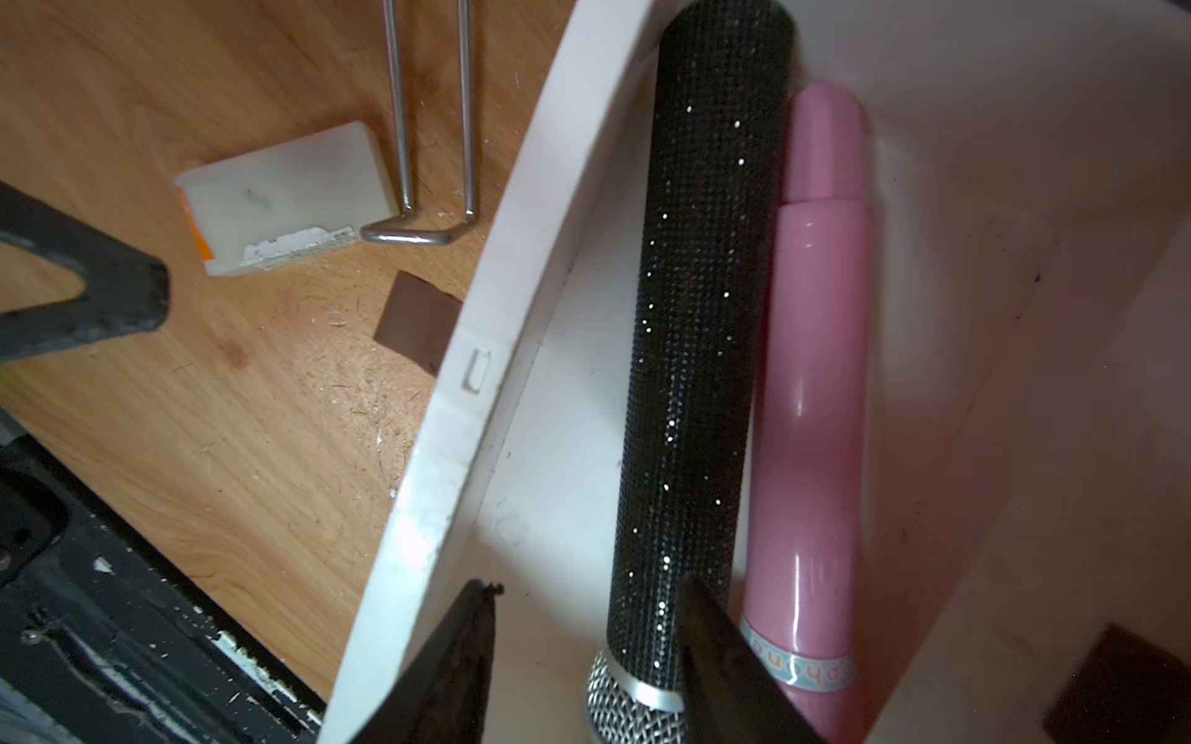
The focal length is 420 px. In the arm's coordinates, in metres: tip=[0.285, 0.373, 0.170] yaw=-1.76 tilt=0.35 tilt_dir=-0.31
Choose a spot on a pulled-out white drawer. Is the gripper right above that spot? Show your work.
Pulled-out white drawer: pixel (450, 451)
Going straight down, the gripper lands at: (575, 424)
Offset right in the picture ~ -0.032 m
Offset up in the picture ~ 0.032 m (measured in the arm's xy plane; from this camera angle, the point appears below the landing spot)
Picture right, in the arm's axes = (cos(yaw), sin(yaw)) = (cos(-1.76), sin(-1.76)) = (-0.188, -0.982)
Picture up, in the arm's axes = (-sin(yaw), cos(yaw)) = (0.982, -0.188)
Move = offset right * picture right + offset up * picture up = -0.032 * (-0.188, -0.982) + 0.032 * (0.982, -0.188) = (0.037, 0.025) m
New position = tip + move = (0.285, 0.373) + (0.037, 0.025) = (0.322, 0.398) m
Length of the move = sqrt(0.037**2 + 0.025**2) = 0.045 m
Lined up (within 0.02 m)? 0.045 >= 0.02, so no
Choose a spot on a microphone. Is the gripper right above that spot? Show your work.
Microphone: pixel (695, 335)
Going straight down, the gripper lands at: (575, 424)
Offset right in the picture ~ 0.035 m
Offset up in the picture ~ 0.055 m
Picture right, in the arm's axes = (cos(yaw), sin(yaw)) = (cos(-1.76), sin(-1.76)) = (-0.188, -0.982)
Picture up, in the arm's axes = (-sin(yaw), cos(yaw)) = (0.982, -0.188)
Move = offset right * picture right + offset up * picture up = 0.035 * (-0.188, -0.982) + 0.055 * (0.982, -0.188) = (0.047, -0.045) m
New position = tip + move = (0.285, 0.373) + (0.047, -0.045) = (0.332, 0.328) m
Length of the move = sqrt(0.047**2 + (-0.045)**2) = 0.065 m
Lined up (within 0.02 m)? 0.065 >= 0.02, so no
